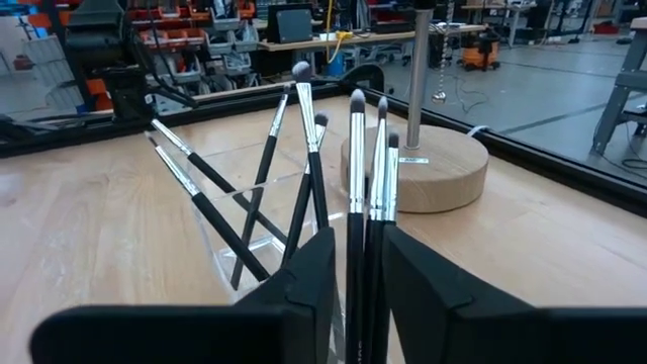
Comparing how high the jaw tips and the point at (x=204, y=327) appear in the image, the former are higher.
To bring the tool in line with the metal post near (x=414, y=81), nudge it right.
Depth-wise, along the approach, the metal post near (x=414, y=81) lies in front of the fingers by 8.2 in.
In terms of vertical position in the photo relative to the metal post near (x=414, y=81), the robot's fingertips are further down.
